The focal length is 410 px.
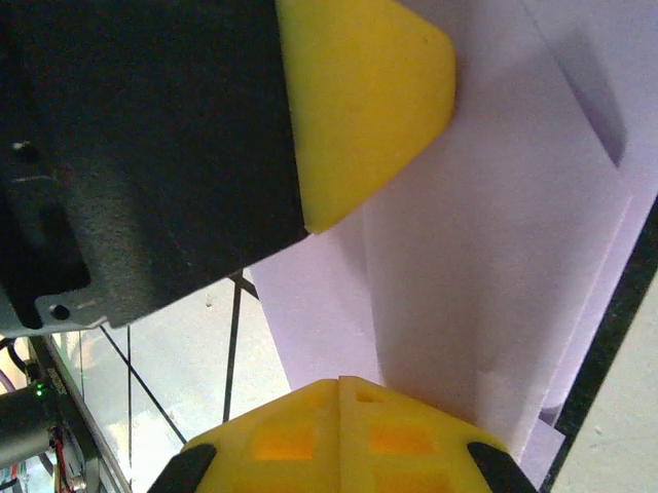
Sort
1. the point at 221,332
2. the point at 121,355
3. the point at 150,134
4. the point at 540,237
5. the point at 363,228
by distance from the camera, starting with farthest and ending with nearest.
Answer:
the point at 121,355, the point at 221,332, the point at 363,228, the point at 540,237, the point at 150,134

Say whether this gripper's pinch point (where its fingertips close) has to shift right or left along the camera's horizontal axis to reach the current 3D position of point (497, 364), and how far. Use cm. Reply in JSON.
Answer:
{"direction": "right", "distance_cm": 3.0}

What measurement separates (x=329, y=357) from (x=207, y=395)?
0.268 ft

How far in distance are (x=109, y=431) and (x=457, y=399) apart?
292 mm

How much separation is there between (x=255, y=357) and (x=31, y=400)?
333mm

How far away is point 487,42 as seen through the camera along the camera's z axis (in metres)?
0.070

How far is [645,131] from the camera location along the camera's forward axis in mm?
57

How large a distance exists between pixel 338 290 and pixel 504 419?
1.85 inches

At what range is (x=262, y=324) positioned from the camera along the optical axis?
0.131 metres

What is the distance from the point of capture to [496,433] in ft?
0.260

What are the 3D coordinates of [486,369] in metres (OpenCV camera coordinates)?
(0.031, 0.023, 0.079)

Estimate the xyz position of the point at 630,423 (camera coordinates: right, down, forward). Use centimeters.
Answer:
(4.7, 2.7, 6.3)

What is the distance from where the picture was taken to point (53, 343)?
386 millimetres

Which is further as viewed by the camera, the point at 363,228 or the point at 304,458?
the point at 363,228

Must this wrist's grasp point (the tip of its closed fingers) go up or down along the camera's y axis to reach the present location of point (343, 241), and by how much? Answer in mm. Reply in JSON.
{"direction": "up", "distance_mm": 37}

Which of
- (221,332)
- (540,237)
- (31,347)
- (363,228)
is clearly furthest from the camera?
(31,347)

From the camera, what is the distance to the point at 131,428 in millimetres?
252

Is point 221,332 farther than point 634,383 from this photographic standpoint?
Yes

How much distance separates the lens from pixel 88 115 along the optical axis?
0.047m

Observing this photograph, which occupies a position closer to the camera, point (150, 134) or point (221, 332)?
point (150, 134)

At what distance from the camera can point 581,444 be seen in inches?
2.69

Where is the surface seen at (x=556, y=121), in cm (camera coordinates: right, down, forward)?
(3.7, -2.1, 6.5)

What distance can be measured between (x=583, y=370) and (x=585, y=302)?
1.2cm

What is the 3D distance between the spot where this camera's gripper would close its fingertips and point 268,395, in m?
0.049

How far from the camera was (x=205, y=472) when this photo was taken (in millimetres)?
57

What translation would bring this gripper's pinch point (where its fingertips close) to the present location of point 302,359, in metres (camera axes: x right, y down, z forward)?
(-0.010, -0.002, 0.026)

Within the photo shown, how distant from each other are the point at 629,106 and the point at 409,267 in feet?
0.153
